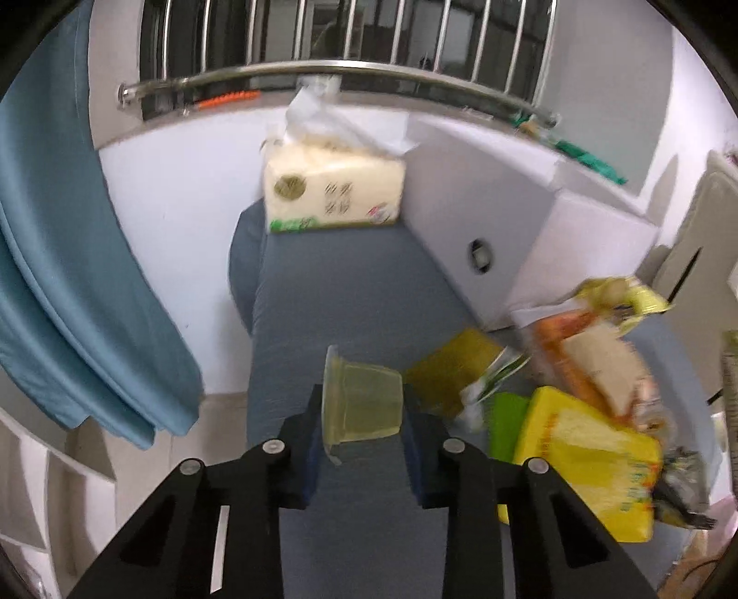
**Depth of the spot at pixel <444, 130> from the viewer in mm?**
about 194 millimeters

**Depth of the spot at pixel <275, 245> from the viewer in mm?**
about 251 millimeters

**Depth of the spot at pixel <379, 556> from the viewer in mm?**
about 102 millimeters

